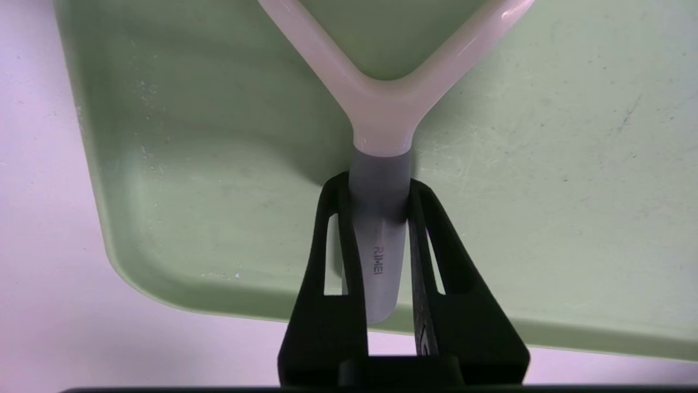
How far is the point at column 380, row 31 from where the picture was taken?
3.6 in

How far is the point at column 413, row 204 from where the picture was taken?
5.1 in

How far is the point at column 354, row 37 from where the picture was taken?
3.6 in

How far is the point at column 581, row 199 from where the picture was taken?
5.4 in

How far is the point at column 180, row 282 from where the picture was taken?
6.0 in

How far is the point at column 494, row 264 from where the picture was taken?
6.3 in

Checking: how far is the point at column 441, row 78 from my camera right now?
4.1 in

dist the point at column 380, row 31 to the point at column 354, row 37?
0.3 in

